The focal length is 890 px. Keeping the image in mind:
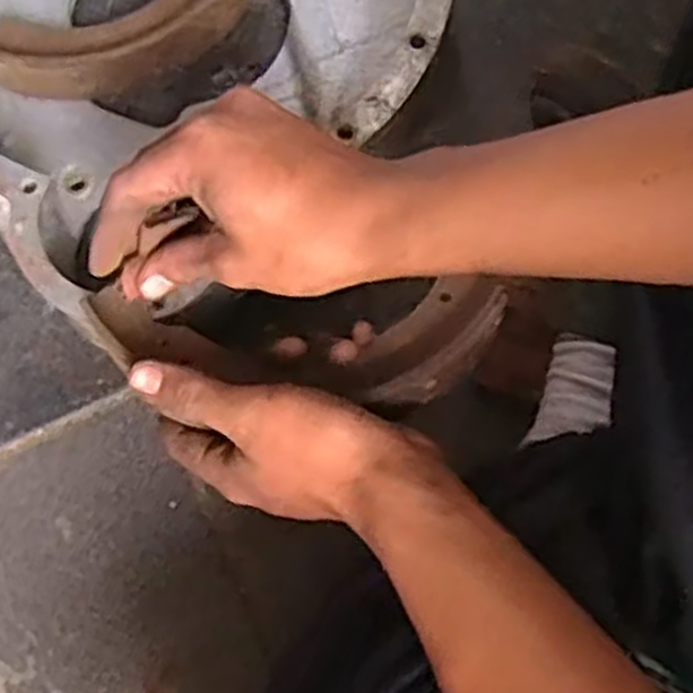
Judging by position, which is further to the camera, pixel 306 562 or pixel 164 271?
pixel 306 562

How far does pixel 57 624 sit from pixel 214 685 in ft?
0.309

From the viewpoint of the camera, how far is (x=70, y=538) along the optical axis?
19.99 inches

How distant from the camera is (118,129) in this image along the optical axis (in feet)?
1.852

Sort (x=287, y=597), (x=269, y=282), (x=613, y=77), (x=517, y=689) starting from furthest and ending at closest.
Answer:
(x=287, y=597) > (x=613, y=77) > (x=269, y=282) > (x=517, y=689)

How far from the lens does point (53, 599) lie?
0.501 m

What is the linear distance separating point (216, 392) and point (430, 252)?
11.9 centimetres

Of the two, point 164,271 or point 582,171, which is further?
point 164,271

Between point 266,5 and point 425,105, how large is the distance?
0.414 ft

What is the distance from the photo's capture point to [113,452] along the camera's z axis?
0.522 m

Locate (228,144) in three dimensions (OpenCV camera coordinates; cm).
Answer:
(-4.8, -8.2, 36.0)

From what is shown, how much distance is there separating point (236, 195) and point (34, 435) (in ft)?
0.787

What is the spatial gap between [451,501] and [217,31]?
13.58 inches

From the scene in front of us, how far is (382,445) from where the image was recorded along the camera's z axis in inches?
14.83

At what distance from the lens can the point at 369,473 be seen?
1.222ft

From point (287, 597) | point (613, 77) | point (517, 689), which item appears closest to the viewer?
point (517, 689)

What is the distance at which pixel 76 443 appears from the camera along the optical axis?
0.522m

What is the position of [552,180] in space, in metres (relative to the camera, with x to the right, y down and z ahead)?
(0.076, -0.062, 0.327)

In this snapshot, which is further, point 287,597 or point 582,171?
point 287,597

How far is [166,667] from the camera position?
1.625ft

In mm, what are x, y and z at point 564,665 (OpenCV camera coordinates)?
(77, 112, 313)

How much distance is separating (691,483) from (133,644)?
311 millimetres

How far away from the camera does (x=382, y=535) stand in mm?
363
